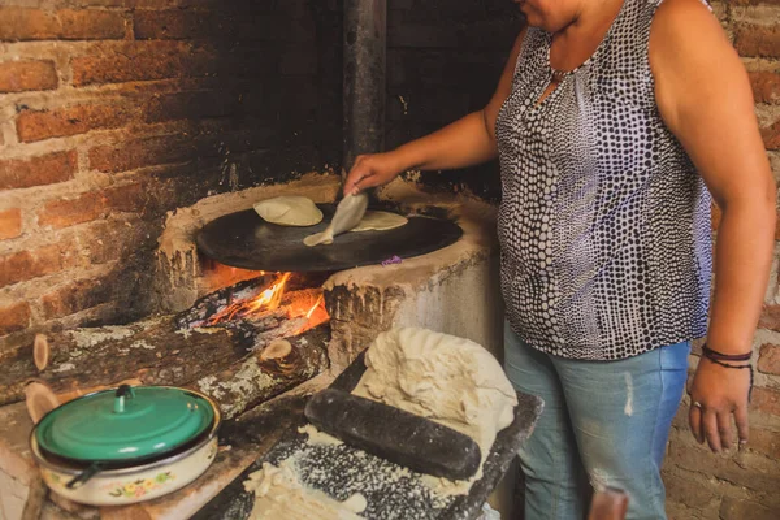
Q: What's the camera depth reading for the dark stone rolling pin?
A) 0.47 m
B) 0.26 m
C) 0.83 m
D) 1.47 m
A: D) 1.47 m
Q: What's the distance to the enamel pot from the camera position?
A) 0.77 m
B) 1.43 m
A: B) 1.43 m
Q: i need the depth for the raw tortilla dough @ column 441, row 385
A) 1.52 m
B) 2.37 m
A: A) 1.52 m
Q: Estimate how far from the lens the brick @ column 142, row 63 is.
A) 3.00 m
B) 2.12 m
C) 1.50 m
D) 4.23 m
A: B) 2.12 m
Q: How far away does the surface at column 187, row 217 sit from the point where this was shot?
A) 1.61 m
B) 4.69 m
C) 3.28 m
D) 2.30 m
A: D) 2.30 m
Q: How far back from the lens is the round black griddle @ column 299, row 256?
A) 0.91 m
B) 4.34 m
C) 1.98 m
A: C) 1.98 m
